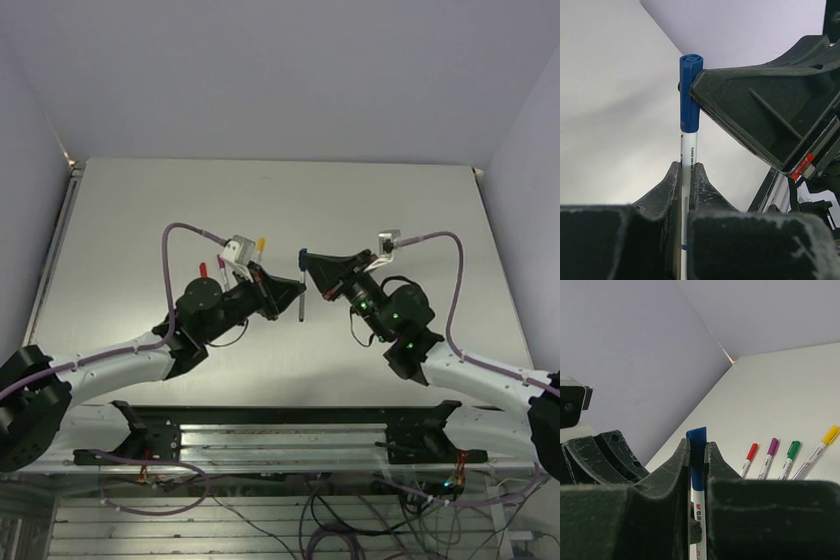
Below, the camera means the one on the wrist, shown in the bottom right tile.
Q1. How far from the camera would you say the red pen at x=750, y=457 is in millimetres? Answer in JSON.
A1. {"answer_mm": 476}

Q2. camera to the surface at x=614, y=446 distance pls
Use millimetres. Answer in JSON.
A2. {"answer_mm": 203}

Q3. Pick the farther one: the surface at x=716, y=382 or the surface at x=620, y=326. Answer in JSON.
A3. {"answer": "surface at x=716, y=382"}

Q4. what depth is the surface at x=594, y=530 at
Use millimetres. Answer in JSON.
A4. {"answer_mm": 35}

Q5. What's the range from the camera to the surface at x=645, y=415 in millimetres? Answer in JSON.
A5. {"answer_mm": 781}

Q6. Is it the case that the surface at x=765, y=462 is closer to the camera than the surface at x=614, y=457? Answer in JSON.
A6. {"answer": false}

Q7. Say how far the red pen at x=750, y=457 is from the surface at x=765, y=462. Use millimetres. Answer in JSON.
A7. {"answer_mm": 45}

